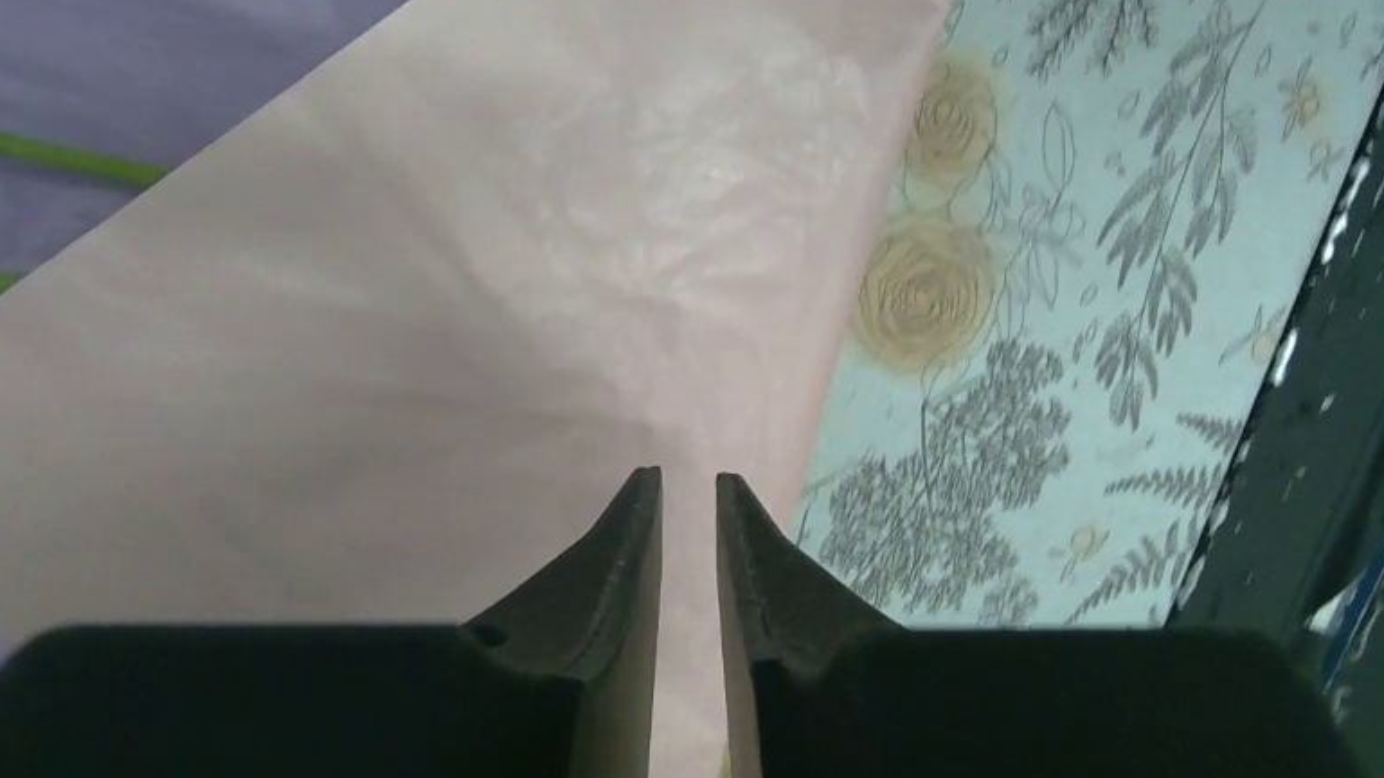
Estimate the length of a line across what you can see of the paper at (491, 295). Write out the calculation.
Actual size ≈ 16.2 cm
Edges: (138, 200), (824, 385)
Size in pixels = √((824 - 138)² + (385 - 200)²) = 711 px
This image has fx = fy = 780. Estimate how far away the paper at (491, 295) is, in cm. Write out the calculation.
Depth = focal length · actual size / size in pixels = 780 · 16.2 / 711 = 17.8 cm
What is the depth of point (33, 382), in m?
0.171
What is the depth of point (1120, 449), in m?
0.218
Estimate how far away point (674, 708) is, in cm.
21.9
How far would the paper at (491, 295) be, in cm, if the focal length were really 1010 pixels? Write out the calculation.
Depth = focal length · actual size / size in pixels = 1010 · 16.2 / 711 = 23.0 cm
